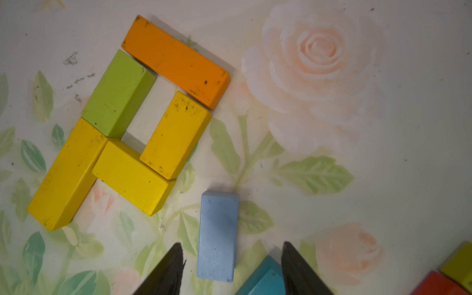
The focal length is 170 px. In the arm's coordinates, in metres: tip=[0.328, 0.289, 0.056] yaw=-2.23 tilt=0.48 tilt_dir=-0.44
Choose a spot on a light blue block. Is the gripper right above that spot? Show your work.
Light blue block: at (220, 204)
Spot straight below the gripper: (237, 225)
Error right in the image ≈ -0.013 m
Error up in the image ≈ 0.014 m
Image right, in the arm's axes = (cos(yaw), sin(yaw)) = (cos(-2.23), sin(-2.23)) = (-0.612, -0.790)
Image up, in the arm's axes = (-sin(yaw), cos(yaw)) = (0.790, -0.612)
Move = error right · image right + error up · image up = -0.013 · (-0.612, -0.790) + 0.014 · (0.790, -0.612) = (0.019, 0.002) m
New position = tip + move = (0.328, 0.289) + (0.019, 0.002) = (0.347, 0.291) m
Distance to move = √(0.019² + 0.002²) = 0.019 m
Lined up (within 0.02 m)? 0.019 < 0.02, so yes
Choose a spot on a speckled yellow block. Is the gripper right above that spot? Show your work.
Speckled yellow block: at (69, 179)
Spot straight below the gripper: (237, 225)
Error right in the image ≈ -0.143 m
Error up in the image ≈ 0.028 m
Image right, in the arm's axes = (cos(yaw), sin(yaw)) = (cos(-2.23), sin(-2.23)) = (-0.612, -0.790)
Image up, in the arm's axes = (-sin(yaw), cos(yaw)) = (0.790, -0.612)
Move = error right · image right + error up · image up = -0.143 · (-0.612, -0.790) + 0.028 · (0.790, -0.612) = (0.110, 0.096) m
New position = tip + move = (0.328, 0.289) + (0.110, 0.096) = (0.438, 0.385) m
Distance to move = √(0.110² + 0.096²) = 0.146 m
Lined up (within 0.02 m)? 0.146 ≥ 0.02, so no
